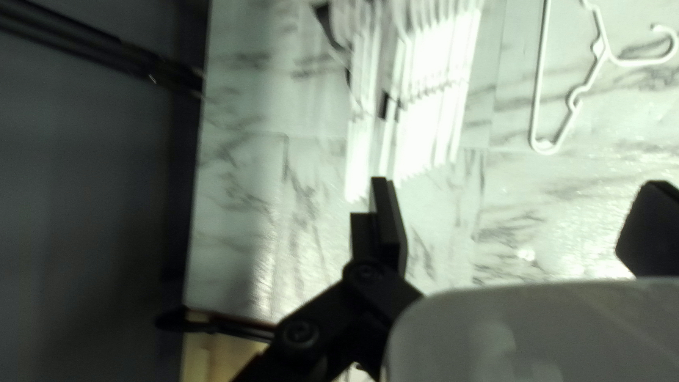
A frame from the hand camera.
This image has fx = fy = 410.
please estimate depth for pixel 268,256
27.0in.
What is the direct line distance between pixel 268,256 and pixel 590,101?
20.8in.
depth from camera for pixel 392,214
4.9in.
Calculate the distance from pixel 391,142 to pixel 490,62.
11.9in.
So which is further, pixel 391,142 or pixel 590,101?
Pixel 590,101.
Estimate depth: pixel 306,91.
26.6in.
